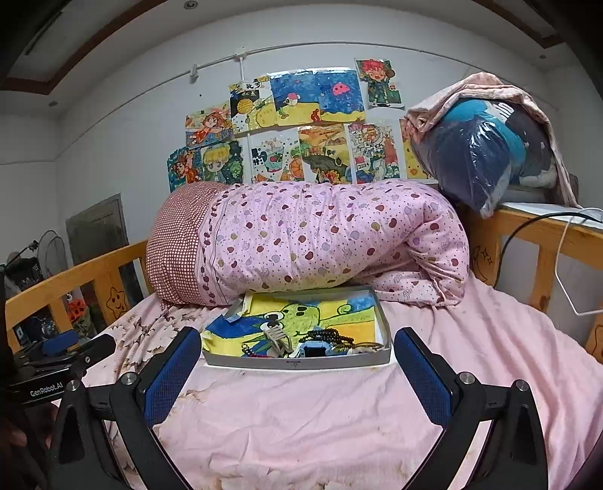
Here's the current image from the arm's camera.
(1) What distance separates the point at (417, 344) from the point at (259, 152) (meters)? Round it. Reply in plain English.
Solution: 1.24 m
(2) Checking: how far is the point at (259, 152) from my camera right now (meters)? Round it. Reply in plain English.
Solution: Maybe 1.12 m.
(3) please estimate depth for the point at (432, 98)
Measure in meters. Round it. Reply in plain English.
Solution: 0.45 m, roughly.
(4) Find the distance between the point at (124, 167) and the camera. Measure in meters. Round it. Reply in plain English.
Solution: Its depth is about 1.15 m.
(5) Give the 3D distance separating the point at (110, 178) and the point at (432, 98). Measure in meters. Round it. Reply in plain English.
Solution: Roughly 1.87 m in a straight line.
